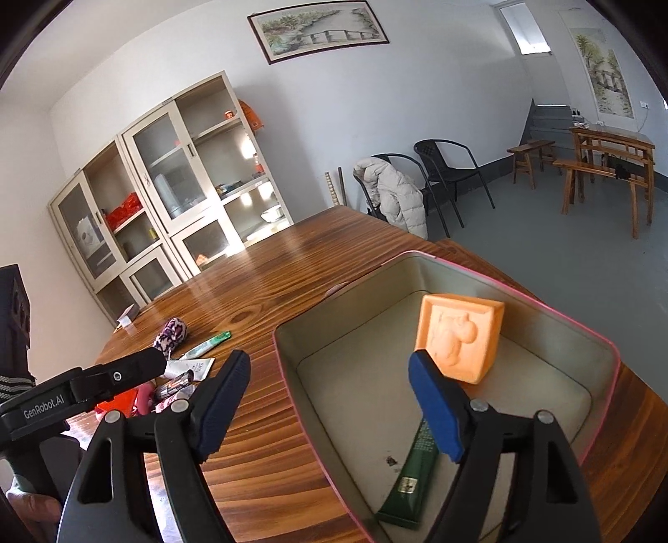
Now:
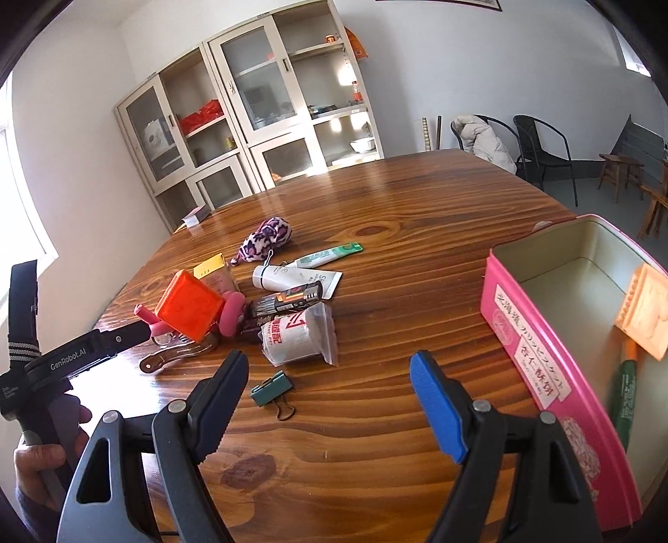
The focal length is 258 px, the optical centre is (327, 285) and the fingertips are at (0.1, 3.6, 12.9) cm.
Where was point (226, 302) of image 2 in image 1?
[138, 392]
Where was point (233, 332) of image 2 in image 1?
[146, 413]
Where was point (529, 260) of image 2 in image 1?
[332, 323]
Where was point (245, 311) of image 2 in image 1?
[153, 397]
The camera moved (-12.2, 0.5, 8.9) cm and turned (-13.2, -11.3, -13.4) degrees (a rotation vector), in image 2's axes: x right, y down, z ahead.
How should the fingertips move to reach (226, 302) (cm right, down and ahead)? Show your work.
Same point in image 1: (138, 392)
Lens distortion: too large to triangulate
Estimated depth ≈ 23.5 cm
Right of the camera ≈ -9.8 cm
Down from the camera ≈ 1.6 cm
From the fingertips = (right, down, depth) − fingertips = (-9.8, 1.6, 23.5) − (0.1, 3.6, 12.9) = (-9.9, -2.0, 10.6) cm
Between the fingers? no
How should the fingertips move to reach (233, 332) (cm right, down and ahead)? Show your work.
Same point in image 1: (146, 413)
Lens distortion: too large to triangulate
Estimated depth ≈ 23.5 cm
Right of the camera ≈ -9.2 cm
Down from the camera ≈ 4.6 cm
From the fingertips = (right, down, depth) − fingertips = (-9.2, 4.6, 23.5) − (0.1, 3.6, 12.9) = (-9.3, 1.0, 10.6) cm
Between the fingers? no
